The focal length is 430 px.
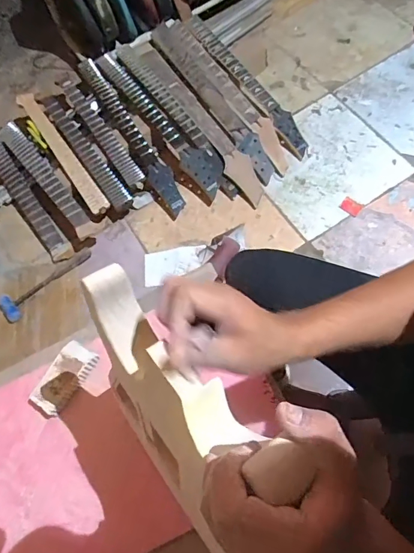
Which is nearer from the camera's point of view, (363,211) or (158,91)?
(363,211)

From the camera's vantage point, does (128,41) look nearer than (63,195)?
No

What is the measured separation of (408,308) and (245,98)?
43.84 inches

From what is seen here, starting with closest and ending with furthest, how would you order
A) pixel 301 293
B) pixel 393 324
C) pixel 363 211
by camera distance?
pixel 393 324
pixel 301 293
pixel 363 211

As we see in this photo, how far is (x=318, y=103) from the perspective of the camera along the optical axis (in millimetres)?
1368

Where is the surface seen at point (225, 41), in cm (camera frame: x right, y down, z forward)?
(6.4, -79.2, 143.9)

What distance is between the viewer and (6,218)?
1.316m

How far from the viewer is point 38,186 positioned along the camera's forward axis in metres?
1.295

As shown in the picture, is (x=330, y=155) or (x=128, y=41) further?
(x=128, y=41)

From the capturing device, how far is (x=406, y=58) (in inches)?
54.48

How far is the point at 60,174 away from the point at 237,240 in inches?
23.02

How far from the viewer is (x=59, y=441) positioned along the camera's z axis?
69.4 cm

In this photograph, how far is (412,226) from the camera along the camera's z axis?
1177 mm

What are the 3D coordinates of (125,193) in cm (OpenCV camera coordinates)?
(-24.4, -24.8, 128.2)

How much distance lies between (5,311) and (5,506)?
0.643m

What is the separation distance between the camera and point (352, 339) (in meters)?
0.383

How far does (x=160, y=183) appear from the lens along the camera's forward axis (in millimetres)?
1290

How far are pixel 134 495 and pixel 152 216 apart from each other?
80.8 centimetres

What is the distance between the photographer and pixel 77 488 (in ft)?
2.159

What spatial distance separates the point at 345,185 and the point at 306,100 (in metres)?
0.349

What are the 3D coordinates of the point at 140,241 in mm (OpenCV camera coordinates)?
(-195, -103, 1253)

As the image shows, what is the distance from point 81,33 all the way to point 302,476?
1578 mm

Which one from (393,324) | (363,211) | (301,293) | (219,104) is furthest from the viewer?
(219,104)
